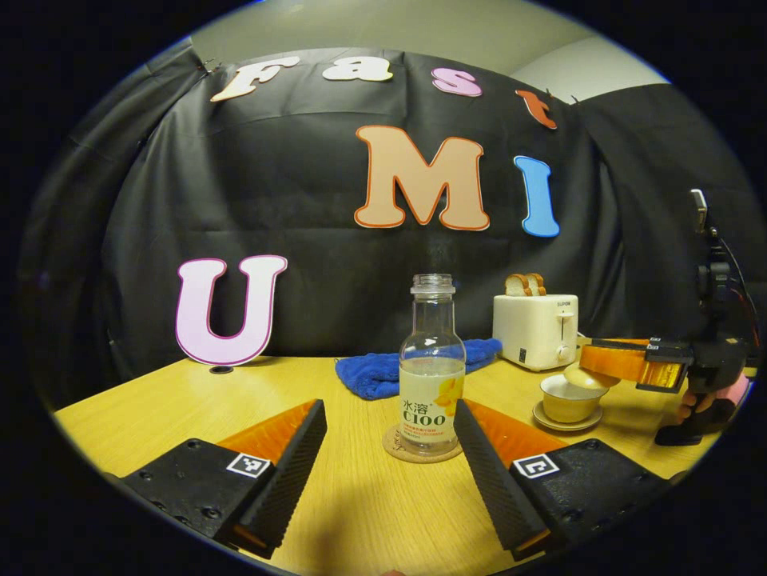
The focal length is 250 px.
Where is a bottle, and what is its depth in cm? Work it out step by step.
Pixel: (431, 376)
Edges: (399, 363), (464, 365)
Size in pixels = sqrt((464 - 399)**2 + (365 - 363)**2) = 65 px
True size ~ 5.4 cm
Depth = focal length * true size / size in pixels = 250 * 5.4 / 65 = 20.8 cm
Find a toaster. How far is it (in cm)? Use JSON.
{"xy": [535, 330], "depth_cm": 41.1}
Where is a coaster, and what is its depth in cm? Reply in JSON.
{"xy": [422, 450], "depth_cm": 20.1}
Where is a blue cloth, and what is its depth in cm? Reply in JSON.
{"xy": [381, 374], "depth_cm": 38.0}
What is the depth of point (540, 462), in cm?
6.3
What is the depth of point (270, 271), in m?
0.54
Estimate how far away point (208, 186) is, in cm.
50.0
